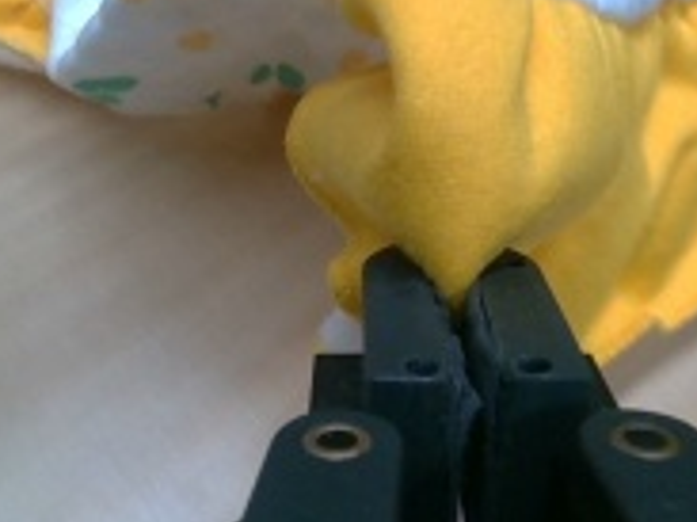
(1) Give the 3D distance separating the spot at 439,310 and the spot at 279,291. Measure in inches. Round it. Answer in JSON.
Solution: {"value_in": 4}
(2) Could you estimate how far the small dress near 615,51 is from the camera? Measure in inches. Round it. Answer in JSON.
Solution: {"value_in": 5}
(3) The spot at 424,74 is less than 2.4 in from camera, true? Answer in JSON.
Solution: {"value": false}
